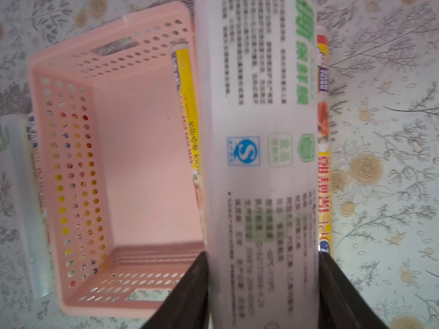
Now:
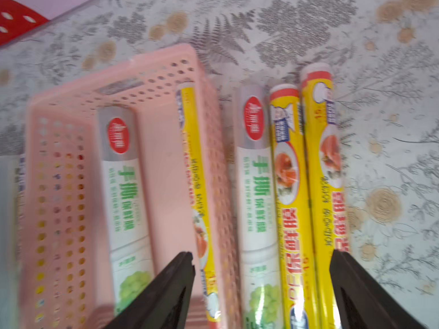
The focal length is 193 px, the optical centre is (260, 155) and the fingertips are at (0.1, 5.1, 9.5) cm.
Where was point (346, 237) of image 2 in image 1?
[328, 195]
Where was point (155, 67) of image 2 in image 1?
[149, 27]
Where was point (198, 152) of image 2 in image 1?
[194, 116]
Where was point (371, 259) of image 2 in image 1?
[349, 215]
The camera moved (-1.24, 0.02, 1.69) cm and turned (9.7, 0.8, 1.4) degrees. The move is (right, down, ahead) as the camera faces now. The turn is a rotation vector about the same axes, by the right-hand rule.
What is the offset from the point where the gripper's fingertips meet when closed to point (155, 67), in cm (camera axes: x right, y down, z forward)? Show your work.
Same point in image 1: (149, 27)
Lens distortion: small
Without the rotation = (149, 27) rotated by (-9.7, -0.8, -1.4) degrees = (153, 71)
Parallax in y = 71 - 67 = 4 px, too small to triangulate
Depth ≈ 24.0 cm
Right of the camera ≈ -13.1 cm
Down from the camera ≈ -10.3 cm
From the fingertips = (right, down, depth) - fingertips = (-13.1, -10.3, 24.0) - (0.1, 5.1, 9.5) = (-13.2, -15.4, 14.5) cm
Between the fingers? no
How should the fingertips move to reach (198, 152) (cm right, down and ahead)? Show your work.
Same point in image 1: (194, 116)
Lens distortion: small
Without the rotation = (194, 116) rotated by (-9.7, -0.8, -1.4) degrees = (192, 151)
Parallax in x = 192 - 198 = -6 px, too small to triangulate
Depth ≈ 24.6 cm
Right of the camera = (x - centre x) * depth / focal length = (198 - 260) * 24.6 / 193 = -7.9 cm
Down from the camera = (y - centre y) * depth / focal length = (152 - 155) * 24.6 / 193 = -0.4 cm
From the fingertips = (right, down, depth) - fingertips = (-7.9, -0.4, 24.6) - (0.1, 5.1, 9.5) = (-8.0, -5.5, 15.1) cm
Between the fingers? no
